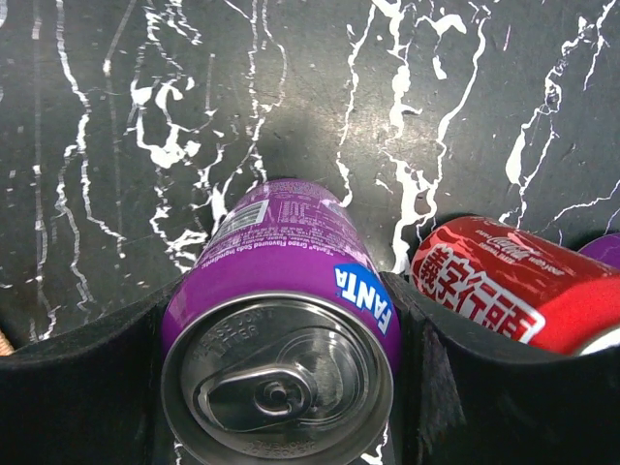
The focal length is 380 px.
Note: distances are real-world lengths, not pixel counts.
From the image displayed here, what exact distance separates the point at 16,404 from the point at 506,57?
8.88 inches

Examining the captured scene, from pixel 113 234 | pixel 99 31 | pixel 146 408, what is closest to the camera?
pixel 146 408

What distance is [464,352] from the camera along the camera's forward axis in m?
0.08

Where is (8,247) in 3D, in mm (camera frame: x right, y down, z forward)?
(-160, 6, 200)

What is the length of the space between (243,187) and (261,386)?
0.13 m

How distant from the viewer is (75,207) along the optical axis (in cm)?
19.6

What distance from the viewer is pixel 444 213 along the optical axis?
207mm

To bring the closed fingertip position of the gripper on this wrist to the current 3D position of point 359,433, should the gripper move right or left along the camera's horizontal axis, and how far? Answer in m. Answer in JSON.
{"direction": "right", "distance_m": 0.021}

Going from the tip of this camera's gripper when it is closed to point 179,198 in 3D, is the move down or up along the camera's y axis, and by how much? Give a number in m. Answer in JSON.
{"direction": "up", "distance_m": 0.037}

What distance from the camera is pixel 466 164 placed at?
201 millimetres

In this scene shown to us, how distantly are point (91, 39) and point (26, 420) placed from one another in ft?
0.58

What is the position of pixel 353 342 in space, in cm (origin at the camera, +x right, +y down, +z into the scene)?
(1.0, 2.5, 8.8)

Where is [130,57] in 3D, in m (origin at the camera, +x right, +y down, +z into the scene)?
(-0.086, -0.085, 0.180)

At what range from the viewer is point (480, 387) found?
7.9cm

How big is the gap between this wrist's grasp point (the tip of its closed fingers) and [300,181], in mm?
56

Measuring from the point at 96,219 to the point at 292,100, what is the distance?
119mm

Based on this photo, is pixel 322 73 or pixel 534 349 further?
pixel 322 73

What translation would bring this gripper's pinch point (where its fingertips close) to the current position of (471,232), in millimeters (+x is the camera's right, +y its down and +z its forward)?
(83, -19, 29)

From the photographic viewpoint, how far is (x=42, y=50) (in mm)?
177

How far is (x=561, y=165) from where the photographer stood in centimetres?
20.4

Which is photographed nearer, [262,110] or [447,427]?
[447,427]

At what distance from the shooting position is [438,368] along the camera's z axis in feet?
0.30

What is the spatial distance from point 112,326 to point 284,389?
0.144 ft

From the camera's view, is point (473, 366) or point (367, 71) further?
point (367, 71)

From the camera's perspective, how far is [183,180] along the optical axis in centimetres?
19.6

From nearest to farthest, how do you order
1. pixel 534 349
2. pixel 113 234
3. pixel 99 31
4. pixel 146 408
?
1. pixel 534 349
2. pixel 146 408
3. pixel 99 31
4. pixel 113 234
